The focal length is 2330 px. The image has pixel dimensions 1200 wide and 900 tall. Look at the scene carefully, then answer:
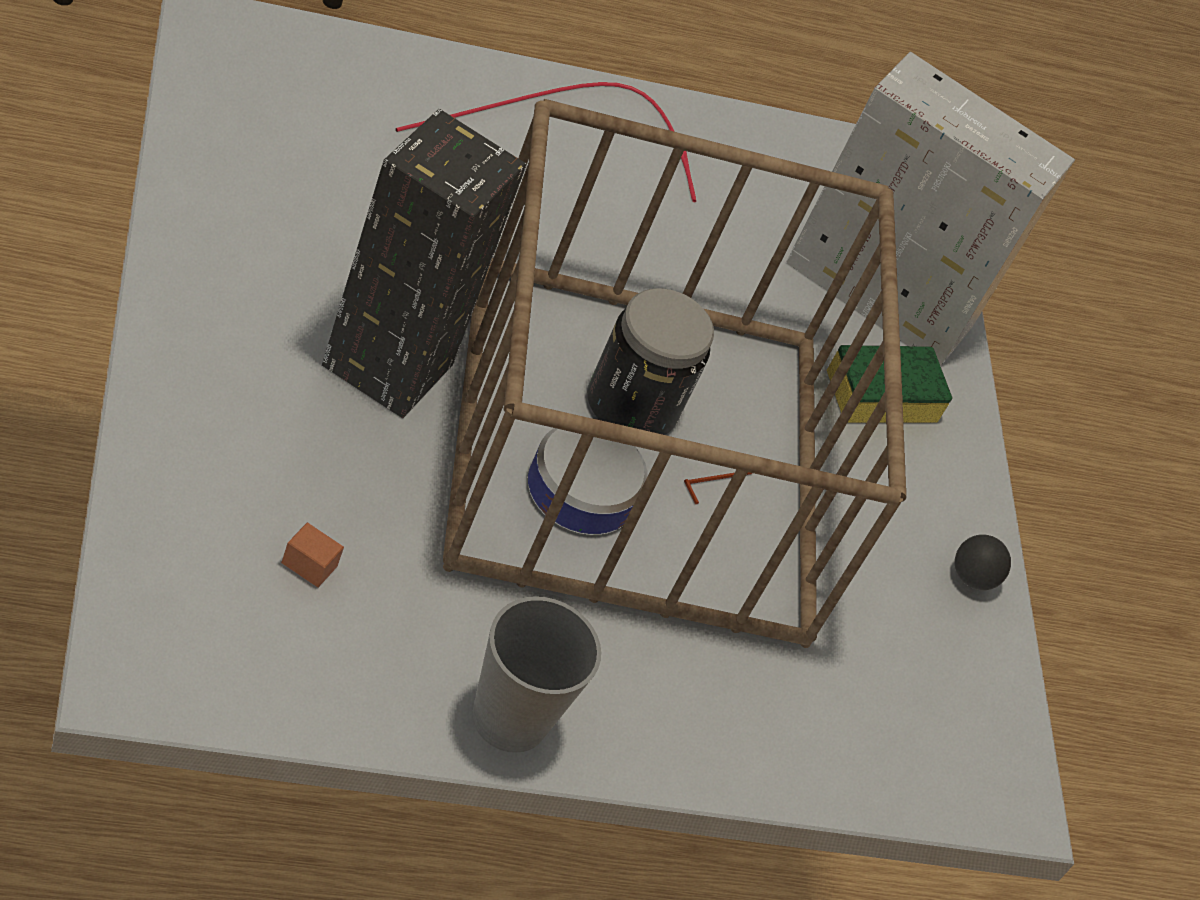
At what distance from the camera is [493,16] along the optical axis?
339.5cm

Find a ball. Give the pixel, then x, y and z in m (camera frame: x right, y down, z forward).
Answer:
(982, 562), at (0.289, 0.085, 1.762)

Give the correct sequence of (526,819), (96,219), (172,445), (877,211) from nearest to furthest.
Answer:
(172,445)
(877,211)
(526,819)
(96,219)

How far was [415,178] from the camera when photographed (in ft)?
5.176

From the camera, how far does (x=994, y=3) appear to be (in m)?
3.765

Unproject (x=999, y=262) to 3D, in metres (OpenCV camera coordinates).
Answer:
(0.315, -0.148, 1.838)

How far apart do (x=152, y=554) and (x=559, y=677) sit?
0.292m

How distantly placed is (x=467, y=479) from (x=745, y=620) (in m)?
0.226

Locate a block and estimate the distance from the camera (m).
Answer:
[312,554], 1.605 m

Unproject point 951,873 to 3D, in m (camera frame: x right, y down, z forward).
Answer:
(0.406, 0.489, 2.694)

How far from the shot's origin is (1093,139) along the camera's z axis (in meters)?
3.619

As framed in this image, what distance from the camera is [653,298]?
1743mm

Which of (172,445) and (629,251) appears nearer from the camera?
(172,445)

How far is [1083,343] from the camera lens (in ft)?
10.898

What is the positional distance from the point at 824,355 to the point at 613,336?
0.620ft

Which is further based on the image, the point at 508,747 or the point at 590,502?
the point at 590,502

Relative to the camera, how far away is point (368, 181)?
73.96 inches

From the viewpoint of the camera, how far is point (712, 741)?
1636 millimetres

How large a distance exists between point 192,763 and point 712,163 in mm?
752
